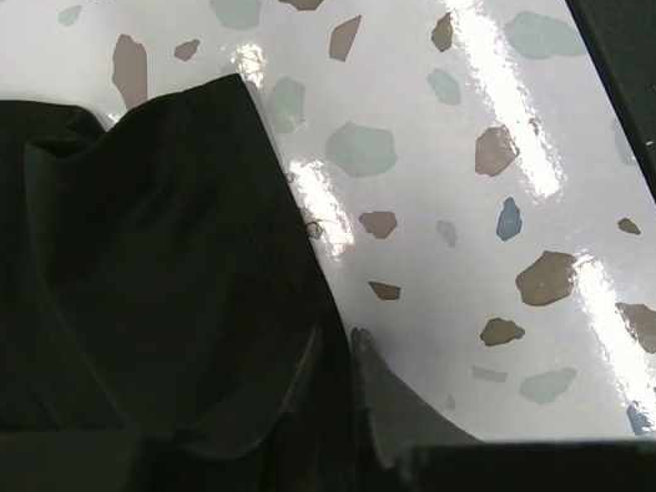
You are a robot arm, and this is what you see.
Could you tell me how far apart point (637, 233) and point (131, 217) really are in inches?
5.8
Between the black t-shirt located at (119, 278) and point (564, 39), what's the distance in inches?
5.8
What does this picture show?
A dark piece of fabric lies on a shiny white surface patterned with brown, pale green and blue stone-like shapes, with dark gripper fingers at the bottom edge.
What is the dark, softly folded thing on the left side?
It is a piece of dark cloth, possibly a garment.
